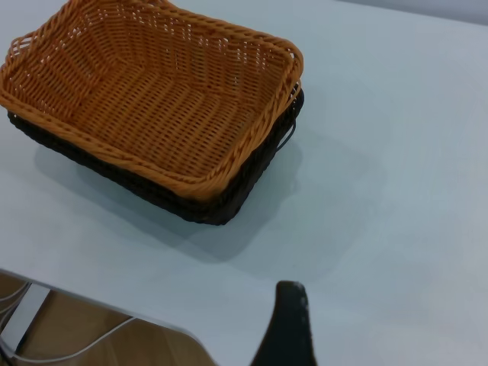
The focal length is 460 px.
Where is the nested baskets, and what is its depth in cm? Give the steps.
Position in the image: (152, 107)
Edge pixels: (33, 31), (278, 150)
Size in pixels = sqrt((278 - 33)^2 + (150 - 31)^2) = 272 px
True size: about 31.1 cm
Distance = focal length * true size / size in pixels = 460 * 31.1 / 272 = 52.6 cm
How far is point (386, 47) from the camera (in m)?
0.670
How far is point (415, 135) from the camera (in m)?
0.585
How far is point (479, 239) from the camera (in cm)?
50.8
